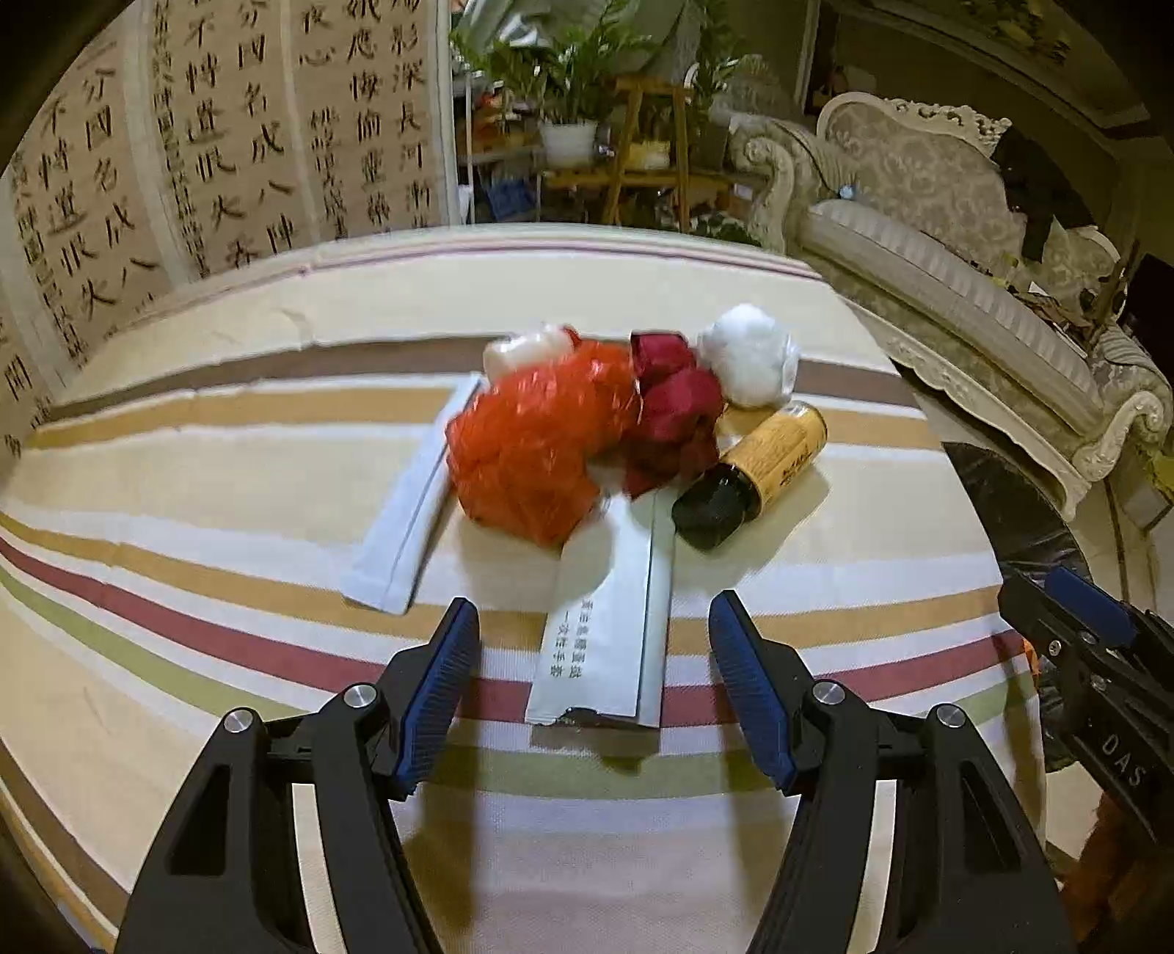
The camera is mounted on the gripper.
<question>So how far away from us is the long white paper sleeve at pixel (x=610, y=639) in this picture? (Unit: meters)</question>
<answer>Approx. 0.111 meters</answer>
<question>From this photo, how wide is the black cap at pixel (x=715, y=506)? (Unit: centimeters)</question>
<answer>Approx. 2.7 centimeters</answer>
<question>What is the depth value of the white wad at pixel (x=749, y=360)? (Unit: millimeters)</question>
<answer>Approx. 170 millimeters</answer>
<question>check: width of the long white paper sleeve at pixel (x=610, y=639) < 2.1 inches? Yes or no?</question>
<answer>Yes</answer>
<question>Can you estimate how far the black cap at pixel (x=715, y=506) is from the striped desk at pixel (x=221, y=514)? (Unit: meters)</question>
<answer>Approx. 0.189 meters</answer>
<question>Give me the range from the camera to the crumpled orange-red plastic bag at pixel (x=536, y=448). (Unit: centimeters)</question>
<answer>Approx. 11.7 centimeters</answer>
